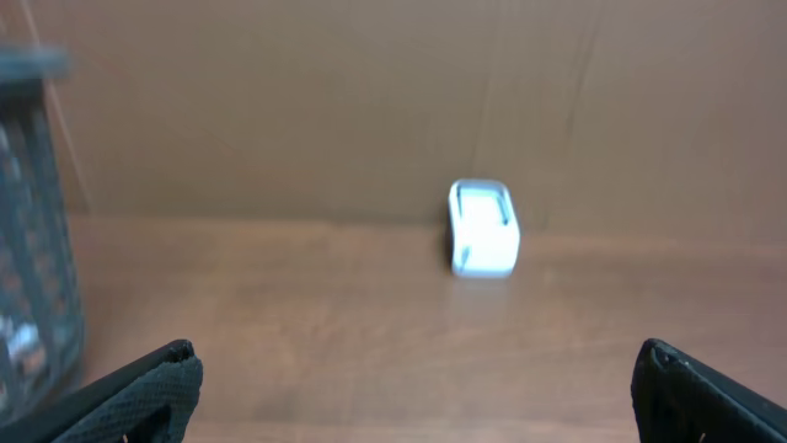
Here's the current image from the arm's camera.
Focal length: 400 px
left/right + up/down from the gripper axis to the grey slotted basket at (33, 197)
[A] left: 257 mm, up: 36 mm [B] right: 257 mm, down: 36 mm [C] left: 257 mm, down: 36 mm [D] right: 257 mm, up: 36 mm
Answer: [C] left: 257 mm, down: 36 mm
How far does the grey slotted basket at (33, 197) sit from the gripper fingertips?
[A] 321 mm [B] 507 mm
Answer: [A] 321 mm
